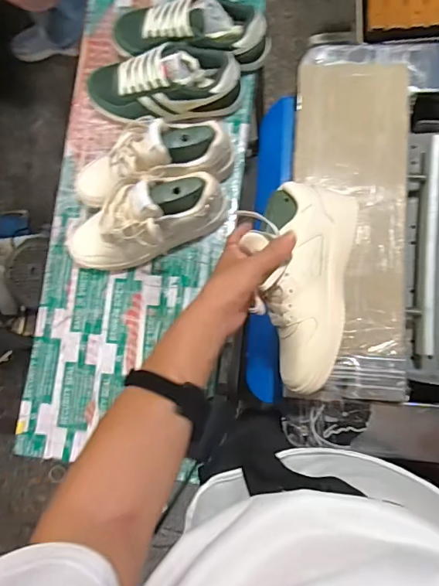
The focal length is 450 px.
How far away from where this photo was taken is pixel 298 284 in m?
0.54

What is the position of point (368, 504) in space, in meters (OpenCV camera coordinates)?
(0.123, 0.175, 0.373)

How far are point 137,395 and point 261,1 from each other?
0.70 meters

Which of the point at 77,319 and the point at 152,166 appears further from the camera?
the point at 77,319

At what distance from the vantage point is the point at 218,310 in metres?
0.49

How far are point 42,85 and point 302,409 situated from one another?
1.48 m

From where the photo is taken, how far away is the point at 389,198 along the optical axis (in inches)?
25.05

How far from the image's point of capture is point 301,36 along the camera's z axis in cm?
145.5

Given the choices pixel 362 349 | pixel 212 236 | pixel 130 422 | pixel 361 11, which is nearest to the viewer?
pixel 130 422

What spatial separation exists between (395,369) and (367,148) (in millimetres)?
317

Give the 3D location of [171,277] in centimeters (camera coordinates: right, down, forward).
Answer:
(-7.8, -2.6, 74.3)

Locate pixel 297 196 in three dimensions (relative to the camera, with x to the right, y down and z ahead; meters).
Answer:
(0.100, -0.122, 0.572)

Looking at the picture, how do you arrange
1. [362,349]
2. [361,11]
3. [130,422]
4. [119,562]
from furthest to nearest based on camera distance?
[361,11], [362,349], [130,422], [119,562]

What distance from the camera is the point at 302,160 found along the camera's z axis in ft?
2.19

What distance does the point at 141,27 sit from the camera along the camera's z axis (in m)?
0.74

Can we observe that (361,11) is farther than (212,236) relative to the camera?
Yes

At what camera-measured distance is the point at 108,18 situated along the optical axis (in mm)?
796

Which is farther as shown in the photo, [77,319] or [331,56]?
[77,319]

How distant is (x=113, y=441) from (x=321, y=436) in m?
0.32

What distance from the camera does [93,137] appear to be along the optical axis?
785 mm

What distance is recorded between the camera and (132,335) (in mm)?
745

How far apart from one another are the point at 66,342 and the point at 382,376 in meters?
0.50

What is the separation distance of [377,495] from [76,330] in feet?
1.75
